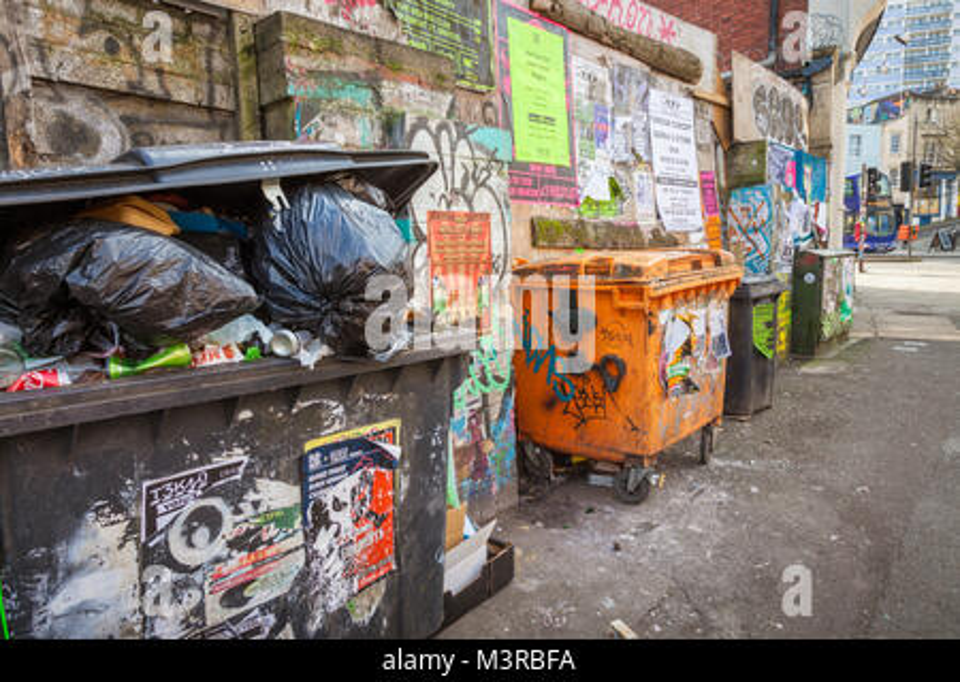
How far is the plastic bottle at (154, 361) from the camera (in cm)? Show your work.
Opposite edges: (105, 368), (192, 353)
Actual span ≈ 23.1 cm
Apparent span = √((192 − 105)² + (368 − 353)²) = 88 px
Focal length ≈ 590 px
Depth = focal length × actual span / apparent span = 590 × 23.1 / 88 = 154.9 cm
